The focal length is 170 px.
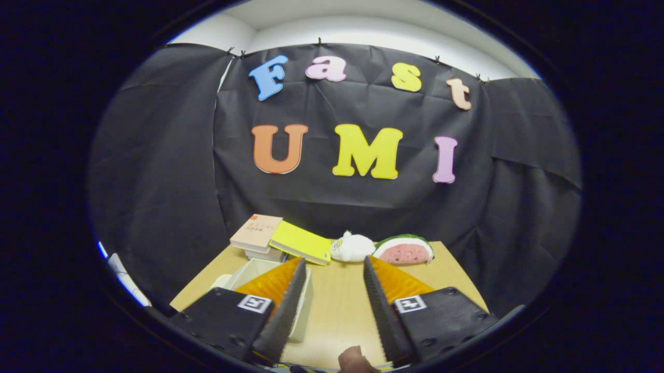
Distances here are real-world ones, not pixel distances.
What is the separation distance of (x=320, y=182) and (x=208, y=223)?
2.614 ft

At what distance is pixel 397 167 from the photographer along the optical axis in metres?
0.821

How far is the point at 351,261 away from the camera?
0.653 m

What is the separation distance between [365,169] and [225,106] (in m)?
0.975

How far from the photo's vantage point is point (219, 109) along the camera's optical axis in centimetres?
73.2

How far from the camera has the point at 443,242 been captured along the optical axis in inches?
35.27

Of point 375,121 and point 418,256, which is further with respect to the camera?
point 375,121

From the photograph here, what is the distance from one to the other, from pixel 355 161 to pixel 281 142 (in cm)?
40.8

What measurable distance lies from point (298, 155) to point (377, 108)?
50.8 cm

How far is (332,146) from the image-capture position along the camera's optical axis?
0.814m

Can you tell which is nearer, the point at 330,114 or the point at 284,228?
the point at 284,228

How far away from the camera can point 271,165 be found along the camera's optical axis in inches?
33.28

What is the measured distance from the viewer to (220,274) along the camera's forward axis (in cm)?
42.0

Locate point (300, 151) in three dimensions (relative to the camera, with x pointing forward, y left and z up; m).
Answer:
(0.827, 0.187, 0.234)

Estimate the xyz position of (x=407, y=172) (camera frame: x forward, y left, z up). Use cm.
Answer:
(82.0, -37.4, 11.0)

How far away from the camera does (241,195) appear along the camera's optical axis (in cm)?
88.6

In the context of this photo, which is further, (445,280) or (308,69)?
(308,69)

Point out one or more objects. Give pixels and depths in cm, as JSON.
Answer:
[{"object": "wooden table", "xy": [451, 280], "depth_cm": 47.2}, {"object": "tan cover", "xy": [257, 232], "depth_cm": 61.7}, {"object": "white plush toy", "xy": [352, 248], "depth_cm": 63.3}, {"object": "white storage box", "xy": [243, 272], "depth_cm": 34.7}, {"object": "watermelon-slice plush", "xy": [406, 249], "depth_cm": 60.7}, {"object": "yellow book", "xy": [301, 242], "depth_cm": 64.2}]
